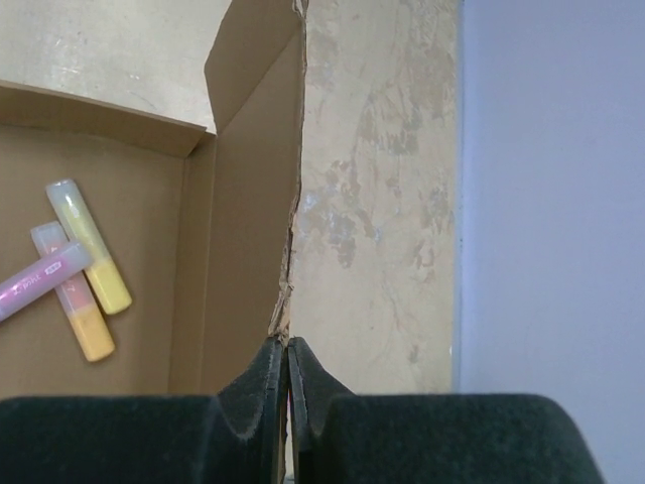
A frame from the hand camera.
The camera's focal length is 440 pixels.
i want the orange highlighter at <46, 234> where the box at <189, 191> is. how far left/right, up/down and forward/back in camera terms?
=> right: 10.3 centimetres, up: 4.2 centimetres and forward: 5.6 centimetres
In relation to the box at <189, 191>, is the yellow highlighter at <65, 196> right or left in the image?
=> left
